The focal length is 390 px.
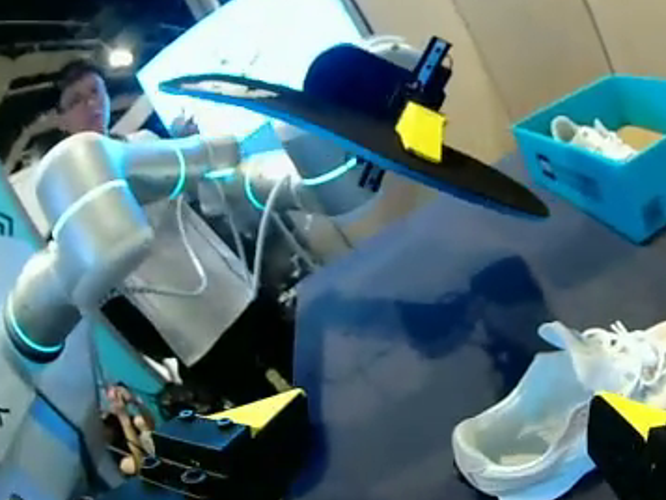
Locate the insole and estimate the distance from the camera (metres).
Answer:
(347, 131), 0.204 metres

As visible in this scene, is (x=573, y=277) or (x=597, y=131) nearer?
(x=573, y=277)

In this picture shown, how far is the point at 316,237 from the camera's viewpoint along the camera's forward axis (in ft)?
8.253

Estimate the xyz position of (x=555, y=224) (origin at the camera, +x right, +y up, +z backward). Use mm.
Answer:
(391, 47, -618)

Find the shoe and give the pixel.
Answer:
(582, 405)

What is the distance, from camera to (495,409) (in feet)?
1.070

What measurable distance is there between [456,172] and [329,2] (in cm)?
185.4

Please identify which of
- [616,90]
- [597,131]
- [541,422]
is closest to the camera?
[541,422]

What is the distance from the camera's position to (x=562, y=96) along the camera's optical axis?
2.061m

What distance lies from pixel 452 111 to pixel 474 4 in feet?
2.353

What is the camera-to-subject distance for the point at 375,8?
176.0 cm

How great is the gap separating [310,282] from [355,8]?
144.2 centimetres

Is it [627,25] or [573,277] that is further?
[627,25]

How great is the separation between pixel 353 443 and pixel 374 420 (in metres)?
0.046

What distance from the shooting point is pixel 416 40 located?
1879 mm

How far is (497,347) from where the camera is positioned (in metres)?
0.497

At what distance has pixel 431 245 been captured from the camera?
83.7 centimetres

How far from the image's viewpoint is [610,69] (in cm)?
192.1

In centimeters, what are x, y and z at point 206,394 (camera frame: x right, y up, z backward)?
(-89.8, -92.8, -242.2)
